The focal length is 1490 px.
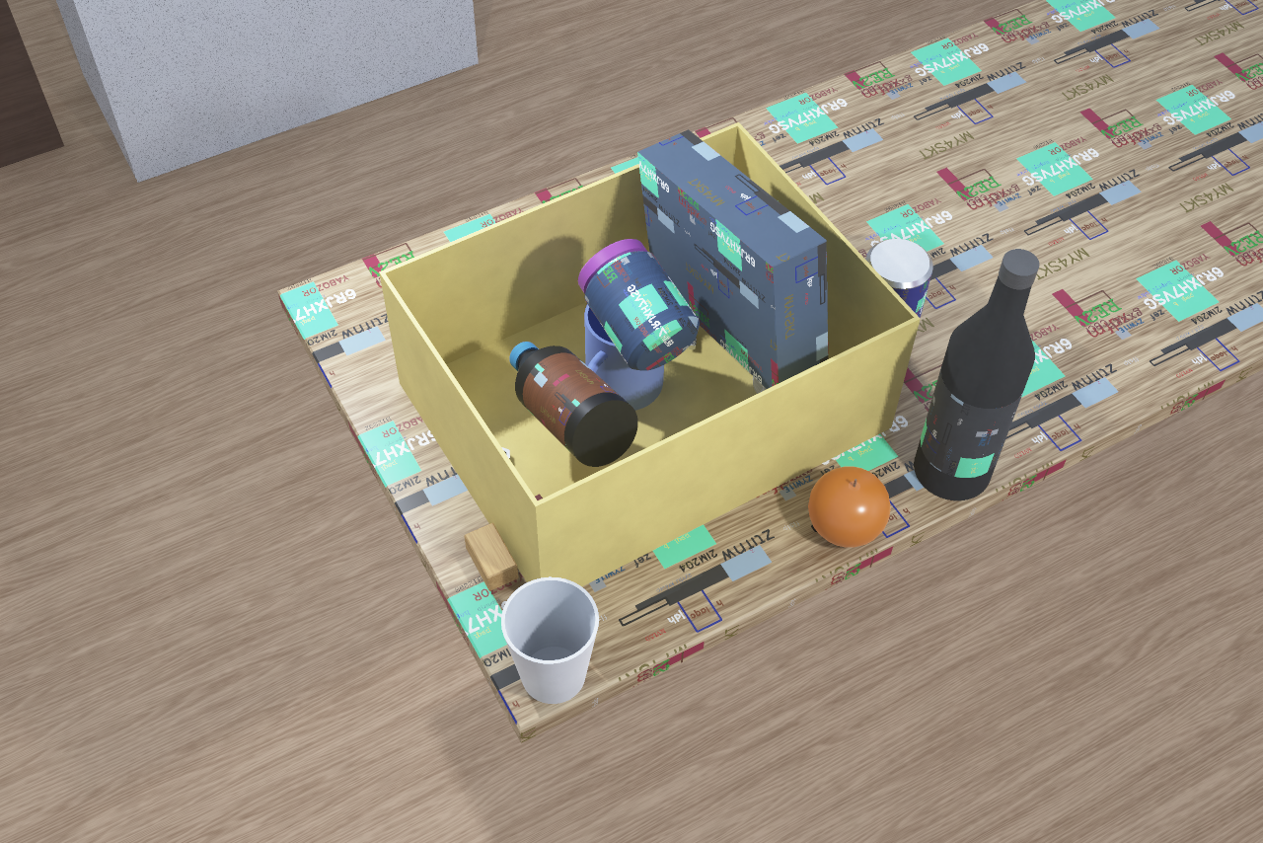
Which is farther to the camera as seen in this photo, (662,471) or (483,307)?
(483,307)

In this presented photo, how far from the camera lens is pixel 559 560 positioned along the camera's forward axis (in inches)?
52.14

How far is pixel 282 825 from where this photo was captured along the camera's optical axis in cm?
215.9

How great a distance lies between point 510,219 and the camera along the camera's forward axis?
1.43 m

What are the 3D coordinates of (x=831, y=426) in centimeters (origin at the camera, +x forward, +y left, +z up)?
(142.3, -19.1, -0.5)

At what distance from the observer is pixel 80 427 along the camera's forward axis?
101.14 inches

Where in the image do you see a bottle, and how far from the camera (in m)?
(979, 388), 1.306 m

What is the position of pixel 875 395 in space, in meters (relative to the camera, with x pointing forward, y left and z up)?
(1.425, -0.233, 0.025)

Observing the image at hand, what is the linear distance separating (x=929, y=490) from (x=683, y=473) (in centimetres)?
27.2

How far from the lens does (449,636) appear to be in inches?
92.25

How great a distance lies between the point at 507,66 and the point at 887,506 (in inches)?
78.62

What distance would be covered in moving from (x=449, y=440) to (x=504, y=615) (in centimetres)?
23.5

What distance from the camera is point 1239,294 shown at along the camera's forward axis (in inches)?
63.30

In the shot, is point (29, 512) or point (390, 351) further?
point (29, 512)

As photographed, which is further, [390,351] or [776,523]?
[390,351]

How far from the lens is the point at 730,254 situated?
4.406 ft

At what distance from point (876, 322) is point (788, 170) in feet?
1.14

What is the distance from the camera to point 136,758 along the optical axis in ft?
7.27
